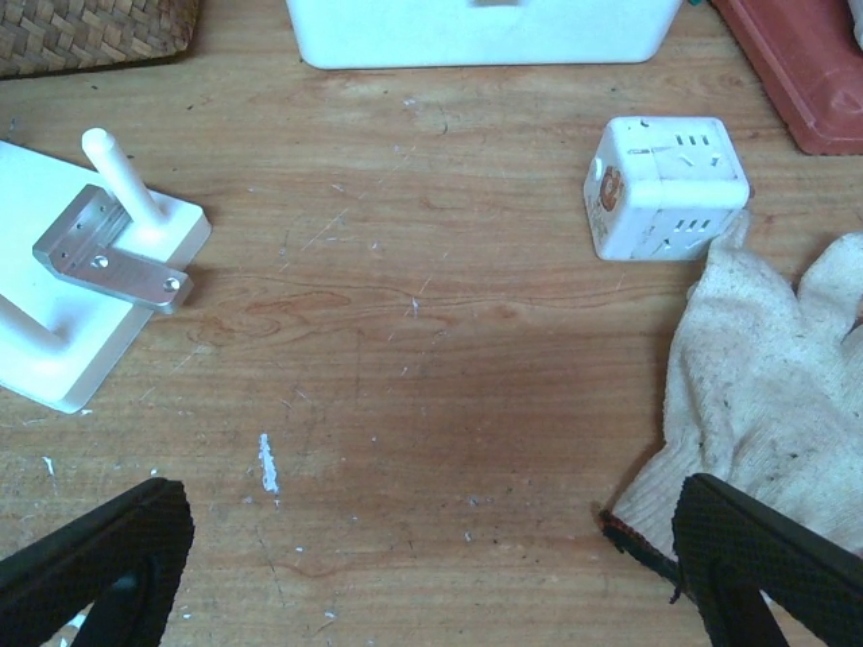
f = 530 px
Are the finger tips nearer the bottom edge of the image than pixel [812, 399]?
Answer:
Yes.
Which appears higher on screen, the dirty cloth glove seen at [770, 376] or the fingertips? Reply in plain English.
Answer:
In the image, the dirty cloth glove seen at [770, 376] appears higher than the fingertips.
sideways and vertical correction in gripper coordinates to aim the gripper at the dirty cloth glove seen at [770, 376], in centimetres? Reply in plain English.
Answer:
The in-plane displacement from the gripper axis to the dirty cloth glove seen at [770, 376] amounts to 15.6 cm to the right and 5.9 cm down.
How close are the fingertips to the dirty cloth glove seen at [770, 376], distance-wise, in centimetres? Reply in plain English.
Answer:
From the fingertips, the distance to the dirty cloth glove seen at [770, 376] comes to 21.5 cm.
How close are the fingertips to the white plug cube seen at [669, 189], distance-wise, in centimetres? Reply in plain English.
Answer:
From the fingertips, the distance to the white plug cube seen at [669, 189] comes to 20.4 cm.
